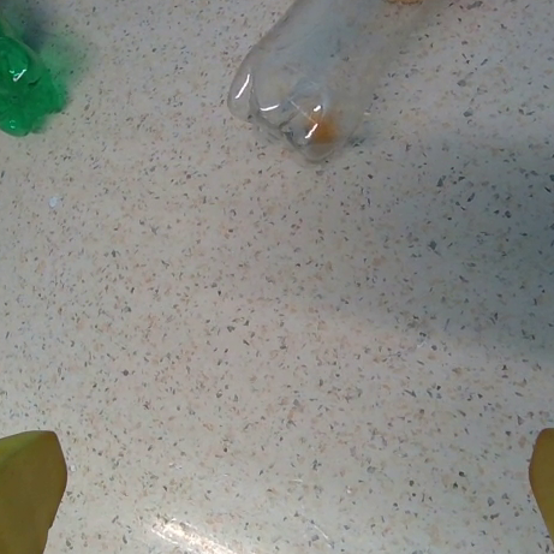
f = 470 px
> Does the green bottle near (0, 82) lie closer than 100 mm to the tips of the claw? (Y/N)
N
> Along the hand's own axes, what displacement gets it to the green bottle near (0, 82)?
192 mm to the left; 54 mm up; 262 mm forward
